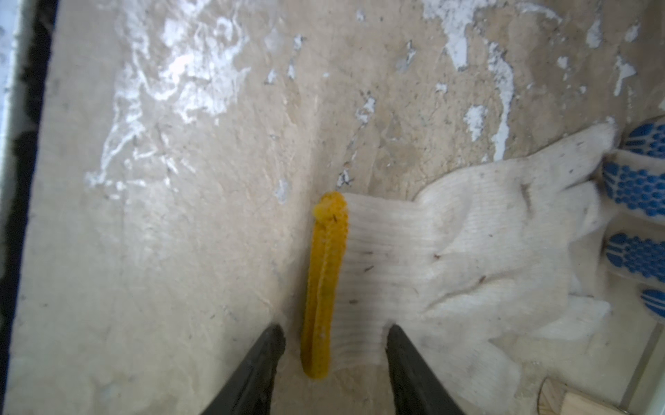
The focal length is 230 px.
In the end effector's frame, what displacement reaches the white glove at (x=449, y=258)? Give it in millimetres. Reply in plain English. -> 55 mm to the right, 18 mm up and 27 mm forward in the gripper frame.
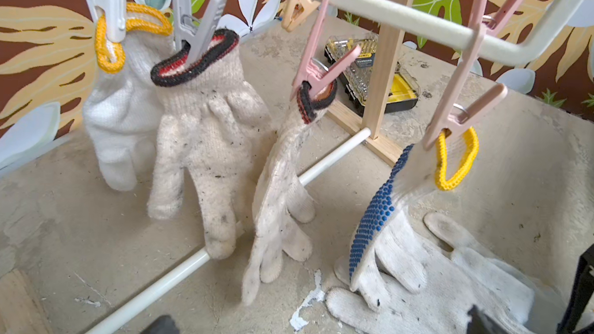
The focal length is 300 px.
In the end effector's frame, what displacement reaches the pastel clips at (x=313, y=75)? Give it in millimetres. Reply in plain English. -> 8 mm to the left, 47 mm up and 145 mm forward in the gripper frame.
